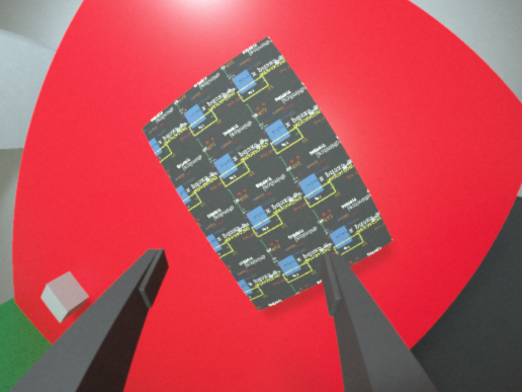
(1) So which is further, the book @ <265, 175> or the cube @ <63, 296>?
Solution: cube
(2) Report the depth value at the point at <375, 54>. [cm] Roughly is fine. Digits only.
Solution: 19
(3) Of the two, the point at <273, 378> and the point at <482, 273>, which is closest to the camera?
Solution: point at <273, 378>
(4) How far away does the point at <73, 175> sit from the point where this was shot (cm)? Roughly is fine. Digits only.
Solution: 25
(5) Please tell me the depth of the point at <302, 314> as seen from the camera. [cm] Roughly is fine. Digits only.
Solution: 24
